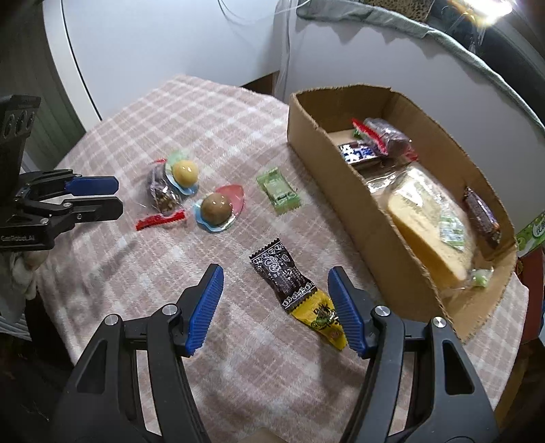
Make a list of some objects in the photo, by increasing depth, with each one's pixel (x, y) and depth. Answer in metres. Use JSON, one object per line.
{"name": "cardboard box", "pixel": [405, 285], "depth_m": 0.111}
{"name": "packaged bread", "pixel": [438, 231], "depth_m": 0.133}
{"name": "yellow candy wrapper", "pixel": [317, 311], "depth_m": 0.138}
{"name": "black candy wrapper", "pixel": [273, 262], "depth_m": 0.156}
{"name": "brown round candy", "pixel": [216, 208], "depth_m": 0.170}
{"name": "red clear snack package", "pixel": [162, 204], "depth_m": 0.173}
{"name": "yellow round candy", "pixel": [185, 172], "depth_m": 0.182}
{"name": "red clear snack package", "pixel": [391, 142], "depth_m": 0.183}
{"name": "green candy packet", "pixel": [283, 198], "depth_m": 0.190}

